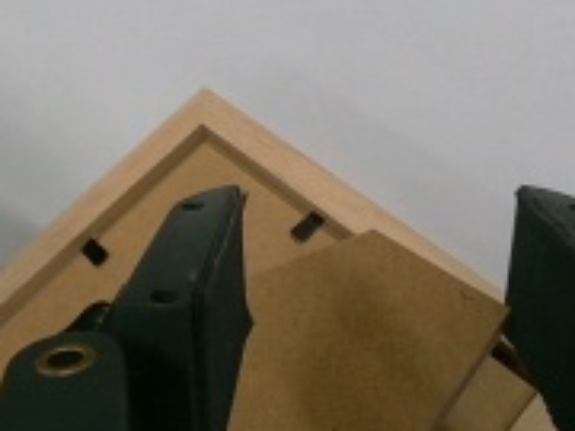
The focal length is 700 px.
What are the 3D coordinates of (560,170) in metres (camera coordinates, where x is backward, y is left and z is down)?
(-0.185, -0.074, -0.012)

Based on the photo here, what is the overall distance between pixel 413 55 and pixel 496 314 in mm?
136

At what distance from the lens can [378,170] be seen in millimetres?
196

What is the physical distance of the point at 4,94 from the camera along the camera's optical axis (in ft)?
0.789

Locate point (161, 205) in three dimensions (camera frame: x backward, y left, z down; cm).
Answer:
(-17.2, 3.1, -0.2)

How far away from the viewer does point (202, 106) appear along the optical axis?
0.586ft

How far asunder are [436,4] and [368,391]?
16.1 cm

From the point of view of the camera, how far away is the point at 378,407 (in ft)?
0.333

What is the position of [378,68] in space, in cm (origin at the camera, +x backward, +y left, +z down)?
(-21.5, -2.8, -4.6)

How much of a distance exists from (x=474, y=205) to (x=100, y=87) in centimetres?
12.9

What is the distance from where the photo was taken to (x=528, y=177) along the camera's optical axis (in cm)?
18.6

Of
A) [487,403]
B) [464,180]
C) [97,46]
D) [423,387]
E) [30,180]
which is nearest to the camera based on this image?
[423,387]

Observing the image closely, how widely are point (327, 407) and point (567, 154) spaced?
4.71 inches

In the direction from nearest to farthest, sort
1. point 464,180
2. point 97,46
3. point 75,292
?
1. point 75,292
2. point 464,180
3. point 97,46

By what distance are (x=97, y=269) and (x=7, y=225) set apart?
0.061 metres

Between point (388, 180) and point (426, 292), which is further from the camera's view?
point (388, 180)

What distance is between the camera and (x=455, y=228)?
182mm

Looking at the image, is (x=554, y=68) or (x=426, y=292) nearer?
(x=426, y=292)

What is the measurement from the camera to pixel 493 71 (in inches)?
8.09

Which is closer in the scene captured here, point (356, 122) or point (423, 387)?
point (423, 387)

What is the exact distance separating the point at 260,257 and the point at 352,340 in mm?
59

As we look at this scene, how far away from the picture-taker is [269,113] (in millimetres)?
214

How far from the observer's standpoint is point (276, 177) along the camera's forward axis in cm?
16.3
